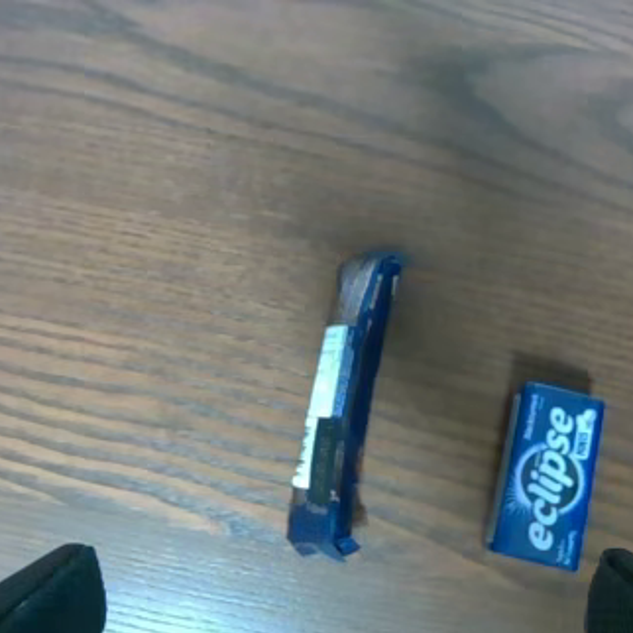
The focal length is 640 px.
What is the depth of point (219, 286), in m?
0.311
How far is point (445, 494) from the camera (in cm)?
29.8
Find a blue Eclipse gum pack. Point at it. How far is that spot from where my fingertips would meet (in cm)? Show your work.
Where the fingertips would meet: pixel (334, 581), depth ≈ 9.5 cm
Blue Eclipse gum pack: pixel (539, 514), depth ≈ 27.5 cm
Forward = object depth - fingertip depth = 27.5 - 9.5 = 18.0 cm
Right of the fingertips ≈ 8.7 cm
Down from the fingertips ≈ 3.5 cm
Straight-line distance = sqrt(forward^2 + right^2 + down^2) = sqrt(18.0^2 + 8.7^2 + 3.5^2) = 20.3 cm
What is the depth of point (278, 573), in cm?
28.6
